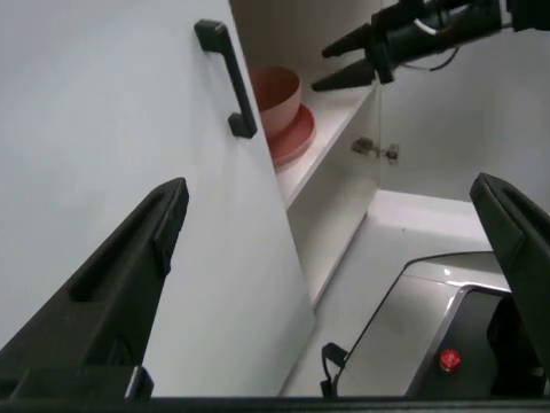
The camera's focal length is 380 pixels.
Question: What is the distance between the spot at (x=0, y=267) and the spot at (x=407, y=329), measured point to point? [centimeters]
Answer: 49.1 centimeters.

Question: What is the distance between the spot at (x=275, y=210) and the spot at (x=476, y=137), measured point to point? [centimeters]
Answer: 47.7 centimeters.

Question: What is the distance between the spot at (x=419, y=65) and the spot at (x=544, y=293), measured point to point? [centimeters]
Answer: 64.1 centimeters.

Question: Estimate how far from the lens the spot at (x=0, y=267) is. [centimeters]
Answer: 20.0 centimeters.

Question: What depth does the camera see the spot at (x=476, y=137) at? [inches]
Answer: 27.2 inches.

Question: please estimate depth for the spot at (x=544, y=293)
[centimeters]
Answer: 8.8 centimeters.

